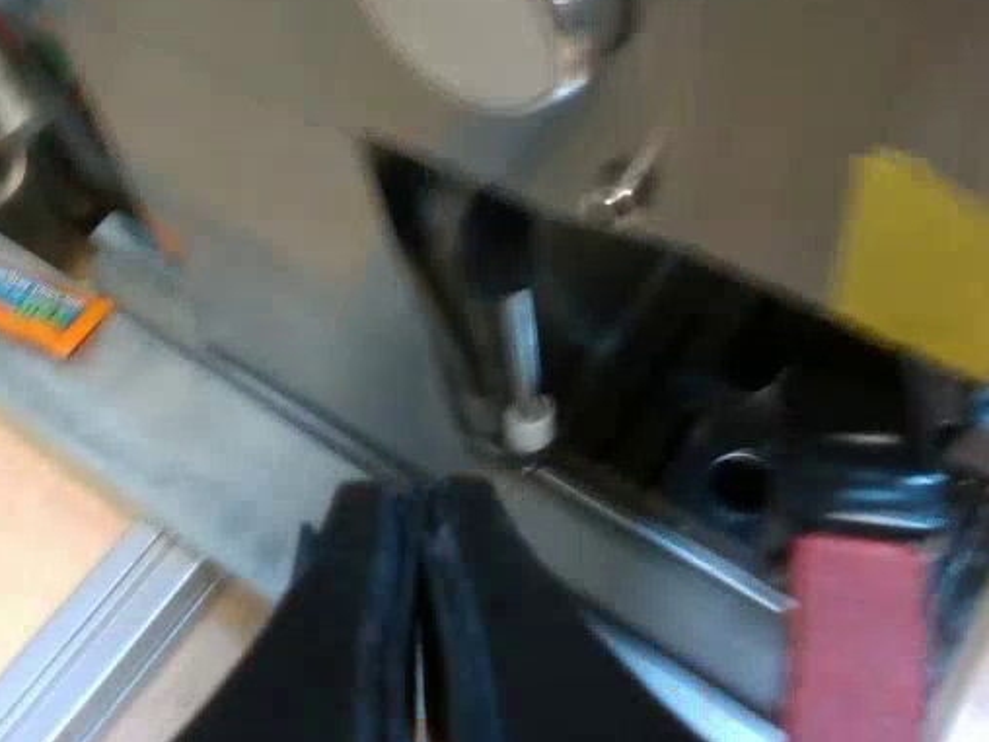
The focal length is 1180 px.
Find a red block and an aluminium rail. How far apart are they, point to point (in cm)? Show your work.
Red block: at (863, 643), depth ≈ 19.5 cm
Aluminium rail: at (84, 643), depth ≈ 37.5 cm
Difference across the image ≈ 18.0 cm
Depth difference = 37.5 − 19.5 = 18.0 cm
Straight-line distance = √(difference across the image² + depth difference²) = √(18.0² + 18.0²) = 25.5 cm
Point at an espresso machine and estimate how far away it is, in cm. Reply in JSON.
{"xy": [269, 203], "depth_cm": 29.4}
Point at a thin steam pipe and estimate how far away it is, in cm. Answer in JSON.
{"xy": [518, 369], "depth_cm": 31.1}
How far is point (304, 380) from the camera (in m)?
0.37
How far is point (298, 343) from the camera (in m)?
0.35
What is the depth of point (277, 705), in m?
0.08
